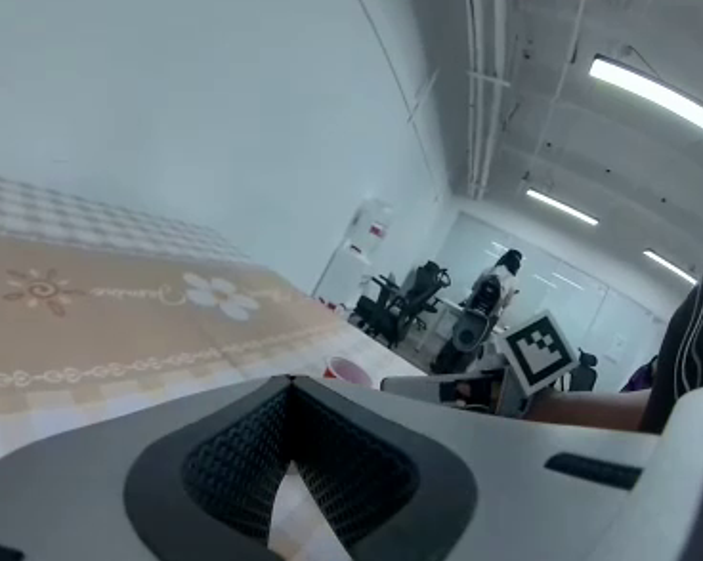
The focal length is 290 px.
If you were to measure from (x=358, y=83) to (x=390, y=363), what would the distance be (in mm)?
1531

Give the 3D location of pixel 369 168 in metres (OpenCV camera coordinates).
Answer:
(0.158, -0.839, 2.100)

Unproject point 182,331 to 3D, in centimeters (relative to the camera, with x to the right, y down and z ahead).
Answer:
(-25.2, 8.5, 39.2)

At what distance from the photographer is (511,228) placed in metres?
4.693

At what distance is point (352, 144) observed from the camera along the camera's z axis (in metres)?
1.729

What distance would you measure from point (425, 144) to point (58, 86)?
118.66 inches

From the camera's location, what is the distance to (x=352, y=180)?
77.10 inches

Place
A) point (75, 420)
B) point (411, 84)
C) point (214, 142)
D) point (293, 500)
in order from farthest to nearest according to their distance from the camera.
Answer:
point (411, 84) > point (214, 142) > point (293, 500) > point (75, 420)

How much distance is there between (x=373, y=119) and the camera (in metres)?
1.800

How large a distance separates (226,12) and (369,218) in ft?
5.712

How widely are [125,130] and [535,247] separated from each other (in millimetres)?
5427

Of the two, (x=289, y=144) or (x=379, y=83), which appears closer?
(x=289, y=144)

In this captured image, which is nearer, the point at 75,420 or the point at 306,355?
the point at 75,420

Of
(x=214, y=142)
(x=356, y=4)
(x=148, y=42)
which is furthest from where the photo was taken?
(x=356, y=4)

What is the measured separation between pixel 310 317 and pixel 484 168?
3.903 meters

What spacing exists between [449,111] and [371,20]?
2048mm

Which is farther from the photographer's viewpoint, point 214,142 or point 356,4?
point 356,4

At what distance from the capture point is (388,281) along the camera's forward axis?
300.4 centimetres

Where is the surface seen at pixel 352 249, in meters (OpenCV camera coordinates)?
(0.011, -0.247, 2.293)

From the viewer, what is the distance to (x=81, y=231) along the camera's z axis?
1.398ft

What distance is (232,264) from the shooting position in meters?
0.799

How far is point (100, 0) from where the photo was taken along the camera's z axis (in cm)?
34.3

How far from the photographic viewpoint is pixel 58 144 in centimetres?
46.6
